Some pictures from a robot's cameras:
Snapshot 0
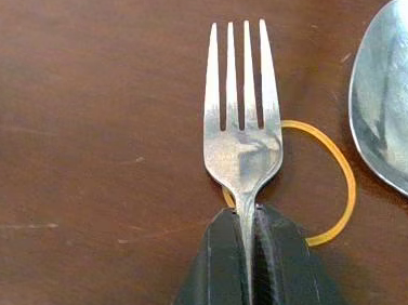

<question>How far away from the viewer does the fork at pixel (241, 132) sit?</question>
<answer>Roughly 11.3 cm.</answer>
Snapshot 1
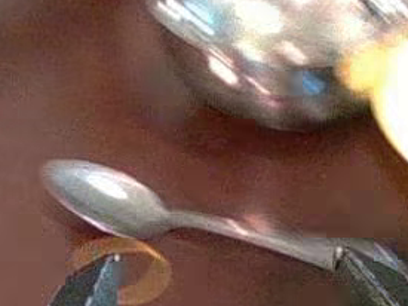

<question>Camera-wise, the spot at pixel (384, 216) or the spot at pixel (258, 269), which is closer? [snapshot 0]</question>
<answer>The spot at pixel (258, 269).</answer>
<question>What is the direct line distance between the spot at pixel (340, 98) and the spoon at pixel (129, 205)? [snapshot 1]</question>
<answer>Roughly 13.9 cm.</answer>
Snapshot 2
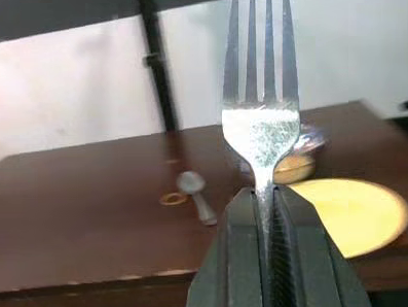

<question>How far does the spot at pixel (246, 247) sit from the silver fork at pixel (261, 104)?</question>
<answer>Roughly 5.6 cm.</answer>
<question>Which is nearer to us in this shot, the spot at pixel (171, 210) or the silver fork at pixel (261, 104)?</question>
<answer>The silver fork at pixel (261, 104).</answer>
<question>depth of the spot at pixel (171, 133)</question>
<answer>Roughly 98.8 cm.</answer>
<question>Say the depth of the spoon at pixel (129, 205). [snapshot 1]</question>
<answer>Roughly 30.7 cm.</answer>
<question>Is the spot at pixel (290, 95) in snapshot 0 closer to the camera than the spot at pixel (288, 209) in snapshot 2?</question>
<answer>No.</answer>
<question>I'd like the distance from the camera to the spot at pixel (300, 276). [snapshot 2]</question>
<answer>Roughly 7.3 cm.</answer>
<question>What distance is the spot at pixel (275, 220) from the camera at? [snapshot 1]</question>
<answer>Roughly 31.2 cm.</answer>
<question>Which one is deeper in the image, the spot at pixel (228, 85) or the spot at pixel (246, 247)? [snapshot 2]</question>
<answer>The spot at pixel (228, 85).</answer>
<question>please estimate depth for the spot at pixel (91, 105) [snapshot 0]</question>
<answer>Roughly 13.3 cm.</answer>
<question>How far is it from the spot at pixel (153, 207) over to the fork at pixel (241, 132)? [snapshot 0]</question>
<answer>Roughly 3.3 cm.</answer>
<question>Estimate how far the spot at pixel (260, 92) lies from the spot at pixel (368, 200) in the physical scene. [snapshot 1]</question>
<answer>Roughly 8.3 cm.</answer>
